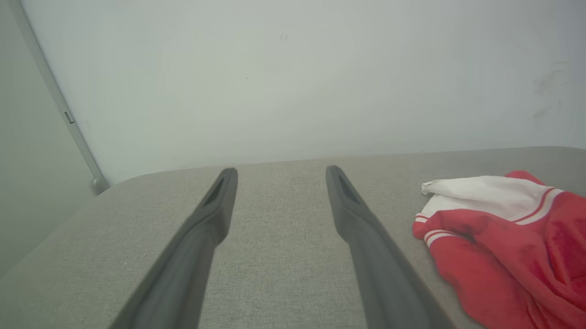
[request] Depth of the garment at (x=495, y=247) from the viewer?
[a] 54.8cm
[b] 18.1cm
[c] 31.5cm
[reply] b
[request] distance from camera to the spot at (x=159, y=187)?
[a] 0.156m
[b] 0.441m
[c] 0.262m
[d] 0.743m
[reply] b
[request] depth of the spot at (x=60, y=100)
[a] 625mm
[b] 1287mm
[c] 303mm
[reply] a
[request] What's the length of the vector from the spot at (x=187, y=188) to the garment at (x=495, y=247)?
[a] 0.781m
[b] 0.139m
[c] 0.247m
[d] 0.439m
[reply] d
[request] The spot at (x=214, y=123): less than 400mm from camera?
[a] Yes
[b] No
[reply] b
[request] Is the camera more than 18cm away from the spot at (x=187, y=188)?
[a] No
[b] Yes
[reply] b
